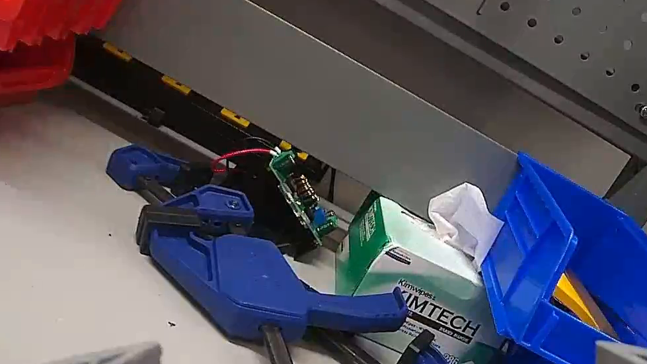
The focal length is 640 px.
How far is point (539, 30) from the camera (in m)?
0.50
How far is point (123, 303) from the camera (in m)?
0.35
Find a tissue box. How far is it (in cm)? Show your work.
Location: (394, 250)
Endpoints: (393, 353), (448, 245)
Apparent span = √((448 - 393)² + (353 - 245)²) = 121 px
Actual span ≈ 8.6 cm
Distance from the camera = focal length · actual span / apparent span = 640 · 8.6 / 121 = 45.5 cm
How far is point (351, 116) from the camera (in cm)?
49.5
